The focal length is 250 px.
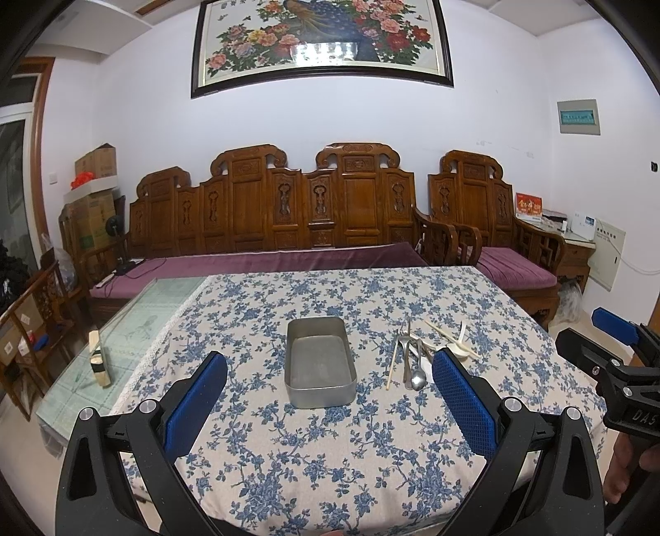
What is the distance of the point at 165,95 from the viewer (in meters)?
1.21

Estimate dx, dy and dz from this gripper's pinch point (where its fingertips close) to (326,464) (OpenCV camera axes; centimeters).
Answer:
(-0.4, 23.3, 16.9)

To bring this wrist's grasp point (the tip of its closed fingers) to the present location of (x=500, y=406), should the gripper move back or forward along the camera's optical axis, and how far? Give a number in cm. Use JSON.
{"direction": "back", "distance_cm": 6.6}

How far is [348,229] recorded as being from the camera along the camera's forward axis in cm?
152.5

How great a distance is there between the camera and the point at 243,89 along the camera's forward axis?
1260 millimetres

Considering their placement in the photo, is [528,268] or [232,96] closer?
[528,268]

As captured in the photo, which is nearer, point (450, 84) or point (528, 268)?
point (528, 268)

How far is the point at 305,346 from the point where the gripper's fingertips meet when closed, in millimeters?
436

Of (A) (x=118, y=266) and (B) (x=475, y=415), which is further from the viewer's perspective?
(A) (x=118, y=266)

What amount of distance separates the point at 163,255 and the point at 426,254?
1.76 metres

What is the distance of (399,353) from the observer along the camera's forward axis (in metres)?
0.52

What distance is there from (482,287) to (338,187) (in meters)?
1.04

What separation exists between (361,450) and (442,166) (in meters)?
1.66

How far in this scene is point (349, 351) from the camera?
0.50 m

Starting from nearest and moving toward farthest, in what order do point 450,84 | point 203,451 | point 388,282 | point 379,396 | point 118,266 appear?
point 203,451, point 379,396, point 388,282, point 450,84, point 118,266

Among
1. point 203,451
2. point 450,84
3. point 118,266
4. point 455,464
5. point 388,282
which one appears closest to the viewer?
point 455,464

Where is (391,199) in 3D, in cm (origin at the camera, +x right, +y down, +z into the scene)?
(38.2, -50.5, 149.0)

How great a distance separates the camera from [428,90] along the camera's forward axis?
1251 mm

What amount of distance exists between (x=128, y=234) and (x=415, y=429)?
7.074ft

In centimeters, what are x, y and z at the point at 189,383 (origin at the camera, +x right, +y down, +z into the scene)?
(-5.5, 4.0, 8.2)

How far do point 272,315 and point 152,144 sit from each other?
1783mm

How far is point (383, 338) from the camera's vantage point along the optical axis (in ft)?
1.87

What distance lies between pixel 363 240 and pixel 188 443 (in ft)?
4.99

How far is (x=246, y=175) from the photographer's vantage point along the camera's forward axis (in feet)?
4.80

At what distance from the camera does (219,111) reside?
131.4cm

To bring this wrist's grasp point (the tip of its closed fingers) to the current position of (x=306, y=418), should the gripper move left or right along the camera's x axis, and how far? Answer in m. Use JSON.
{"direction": "left", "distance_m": 0.038}

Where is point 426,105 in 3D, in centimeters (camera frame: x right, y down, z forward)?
(64.3, -115.9, 129.9)
